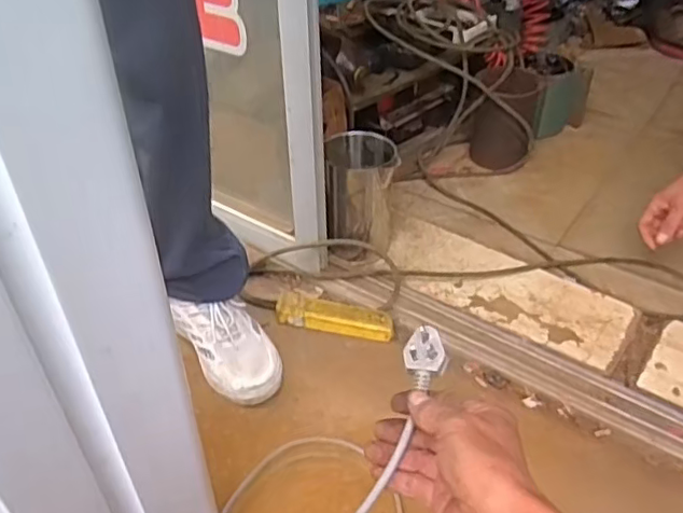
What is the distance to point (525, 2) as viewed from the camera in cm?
179.7

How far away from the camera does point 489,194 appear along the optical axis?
1.35 m

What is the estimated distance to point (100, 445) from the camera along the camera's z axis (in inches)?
13.72

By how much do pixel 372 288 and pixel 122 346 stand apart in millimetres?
770

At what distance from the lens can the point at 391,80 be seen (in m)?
1.30

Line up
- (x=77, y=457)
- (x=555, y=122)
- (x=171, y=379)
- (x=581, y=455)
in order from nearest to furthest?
(x=77, y=457) < (x=171, y=379) < (x=581, y=455) < (x=555, y=122)

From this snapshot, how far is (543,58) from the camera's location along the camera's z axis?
1511mm

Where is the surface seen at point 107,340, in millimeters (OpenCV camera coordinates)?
(-120, 43, 325)

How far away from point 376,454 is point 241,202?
72.6cm

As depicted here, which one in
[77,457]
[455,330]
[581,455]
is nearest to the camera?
[77,457]

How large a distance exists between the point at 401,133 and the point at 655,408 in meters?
0.85

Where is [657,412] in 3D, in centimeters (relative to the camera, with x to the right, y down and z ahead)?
(44.0, 21.7, 88.7)

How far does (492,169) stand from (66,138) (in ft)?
4.17

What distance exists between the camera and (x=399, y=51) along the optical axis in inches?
53.12

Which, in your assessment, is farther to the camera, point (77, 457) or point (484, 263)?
point (484, 263)

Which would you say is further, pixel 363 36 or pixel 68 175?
pixel 363 36

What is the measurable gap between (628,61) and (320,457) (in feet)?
5.39

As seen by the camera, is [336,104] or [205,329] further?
[336,104]

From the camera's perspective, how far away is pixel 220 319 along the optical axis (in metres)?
0.85

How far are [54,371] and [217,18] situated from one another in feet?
2.60

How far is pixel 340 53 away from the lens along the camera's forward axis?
120.3cm

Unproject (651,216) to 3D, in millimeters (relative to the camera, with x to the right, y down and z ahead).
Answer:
(520, -68, 1070)

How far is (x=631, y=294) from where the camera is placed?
44.39 inches
